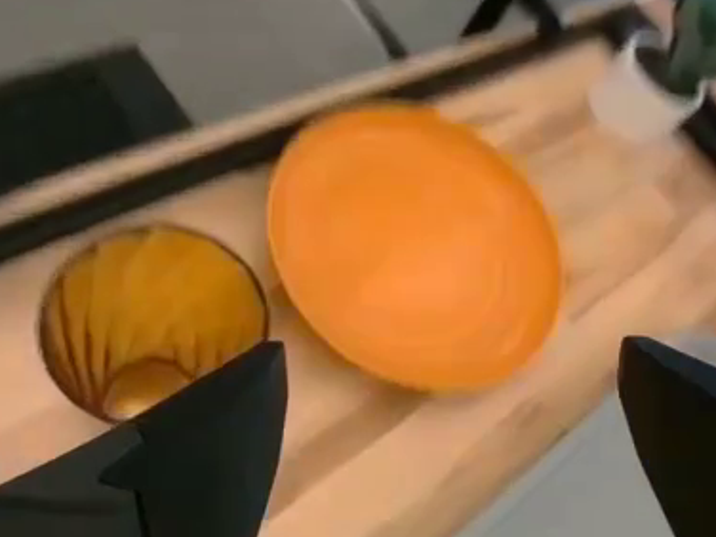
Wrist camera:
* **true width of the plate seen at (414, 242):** 25 cm
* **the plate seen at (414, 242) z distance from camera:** 51 cm
